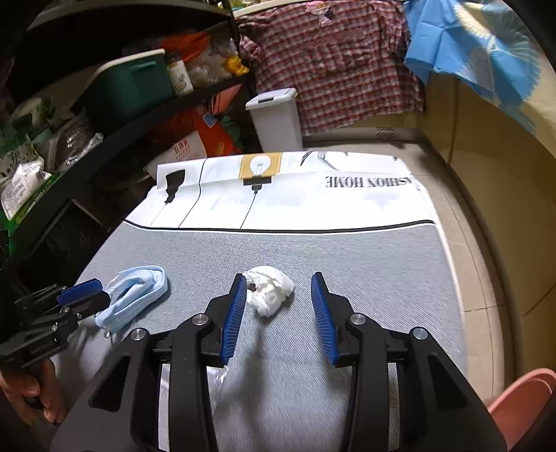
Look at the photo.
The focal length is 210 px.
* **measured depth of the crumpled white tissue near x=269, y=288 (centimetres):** 14.7
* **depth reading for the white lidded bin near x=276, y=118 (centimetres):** 79.0
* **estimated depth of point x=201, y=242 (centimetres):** 23.7
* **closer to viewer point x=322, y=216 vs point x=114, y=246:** point x=322, y=216
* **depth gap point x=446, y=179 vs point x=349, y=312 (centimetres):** 58.2
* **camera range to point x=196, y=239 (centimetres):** 24.2
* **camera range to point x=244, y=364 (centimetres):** 13.0
